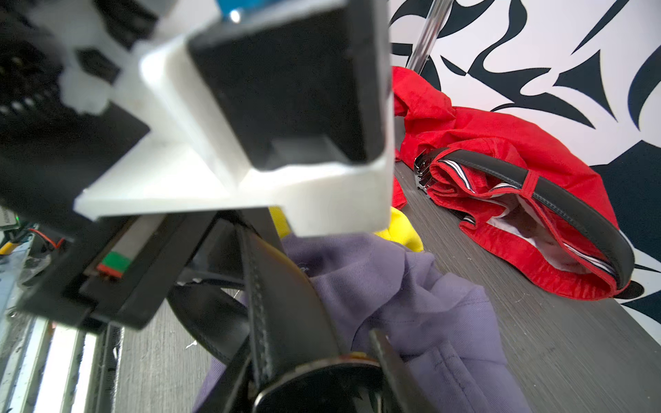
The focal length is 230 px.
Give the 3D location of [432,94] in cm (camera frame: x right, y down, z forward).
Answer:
(22.9, -21.3, 46.2)

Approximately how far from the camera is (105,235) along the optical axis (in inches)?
2.75

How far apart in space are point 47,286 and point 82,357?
27.4 cm

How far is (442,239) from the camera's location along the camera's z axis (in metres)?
0.399

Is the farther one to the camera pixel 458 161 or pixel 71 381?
pixel 458 161

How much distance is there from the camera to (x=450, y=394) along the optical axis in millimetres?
202

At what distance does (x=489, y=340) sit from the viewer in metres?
0.221

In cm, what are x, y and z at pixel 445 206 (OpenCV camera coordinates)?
(23.4, -0.3, 42.7)

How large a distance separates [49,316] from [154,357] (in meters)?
0.244

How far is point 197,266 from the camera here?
0.087 m

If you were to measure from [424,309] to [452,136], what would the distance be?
1.046 feet

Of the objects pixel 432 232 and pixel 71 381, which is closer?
pixel 71 381

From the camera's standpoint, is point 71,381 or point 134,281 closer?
point 134,281

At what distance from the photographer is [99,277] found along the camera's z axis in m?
0.066

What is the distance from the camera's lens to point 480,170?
0.338 m

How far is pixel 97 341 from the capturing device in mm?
247

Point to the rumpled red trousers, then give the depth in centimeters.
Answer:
(501, 143), 37.1 centimeters

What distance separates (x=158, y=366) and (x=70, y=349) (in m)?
0.091
